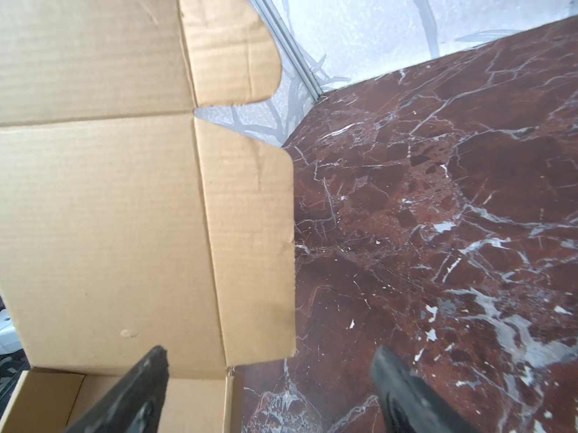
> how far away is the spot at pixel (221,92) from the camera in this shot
10.9 cm, roughly.
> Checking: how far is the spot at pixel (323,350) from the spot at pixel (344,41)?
Looks like 72.2 cm.
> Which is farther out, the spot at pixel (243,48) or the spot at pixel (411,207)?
It's the spot at pixel (411,207).
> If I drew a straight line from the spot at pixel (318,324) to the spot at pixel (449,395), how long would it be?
Straight line: 14.9 cm.
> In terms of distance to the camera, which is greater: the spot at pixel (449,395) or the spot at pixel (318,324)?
the spot at pixel (318,324)
